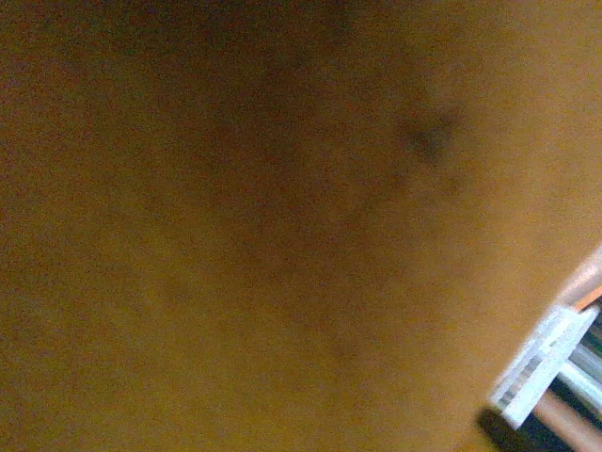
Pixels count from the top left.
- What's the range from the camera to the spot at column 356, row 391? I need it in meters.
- 0.055 m.
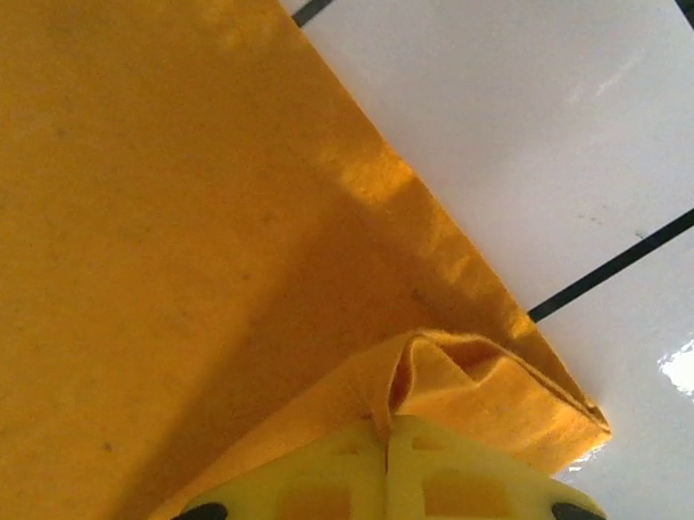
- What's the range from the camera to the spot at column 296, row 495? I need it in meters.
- 0.071 m.
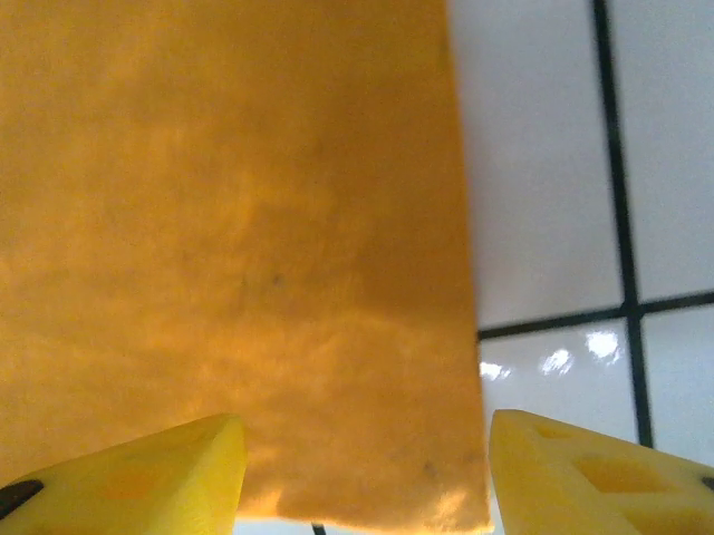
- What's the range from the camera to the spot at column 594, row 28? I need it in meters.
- 0.094 m.
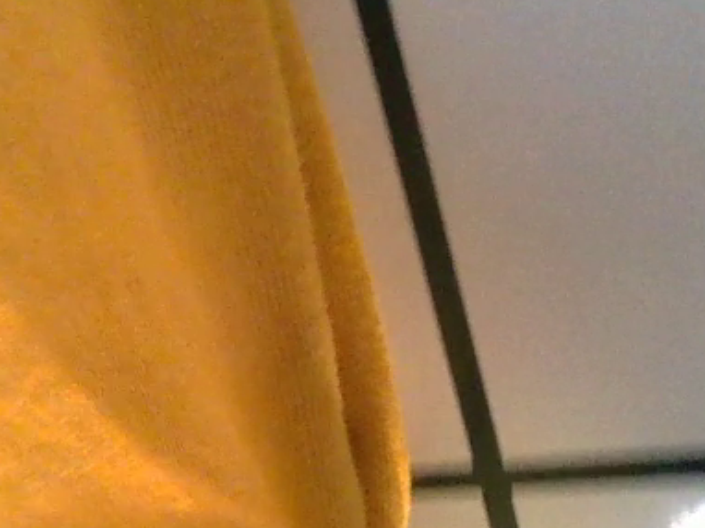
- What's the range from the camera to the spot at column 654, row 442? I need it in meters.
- 0.085 m.
